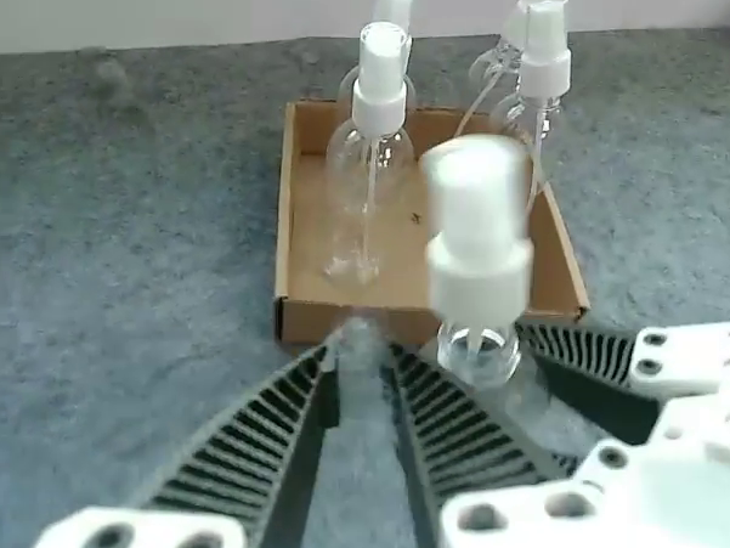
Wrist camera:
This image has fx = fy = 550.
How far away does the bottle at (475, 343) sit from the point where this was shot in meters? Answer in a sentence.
The bottle at (475, 343) sits about 0.133 meters away.
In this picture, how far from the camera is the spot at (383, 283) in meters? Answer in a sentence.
It's about 0.311 meters away.
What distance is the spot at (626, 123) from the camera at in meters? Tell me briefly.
0.442 meters.
